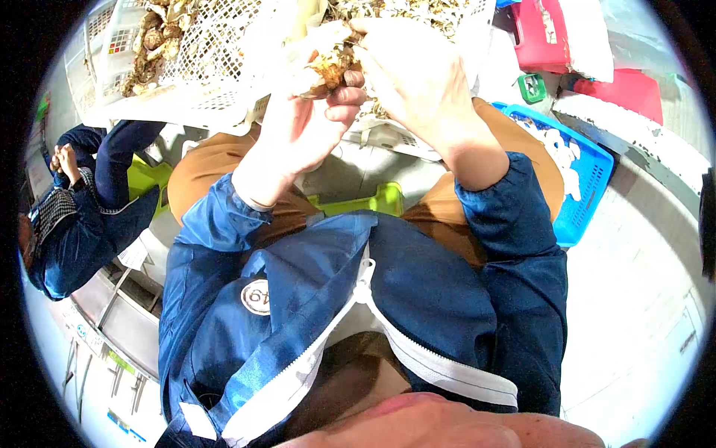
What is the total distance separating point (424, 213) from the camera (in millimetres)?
419

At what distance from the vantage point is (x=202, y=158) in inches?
11.51

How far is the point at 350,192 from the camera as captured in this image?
84.4cm

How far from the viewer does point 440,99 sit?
0.469ft

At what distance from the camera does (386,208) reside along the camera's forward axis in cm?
72.0

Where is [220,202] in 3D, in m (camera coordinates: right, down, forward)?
(-0.171, -0.025, 0.219)

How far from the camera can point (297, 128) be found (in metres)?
0.21

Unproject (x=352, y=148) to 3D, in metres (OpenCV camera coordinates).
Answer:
(-0.065, -0.260, 0.749)

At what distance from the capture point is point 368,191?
0.84 m

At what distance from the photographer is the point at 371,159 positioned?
767 mm

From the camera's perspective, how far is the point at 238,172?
22.7 cm
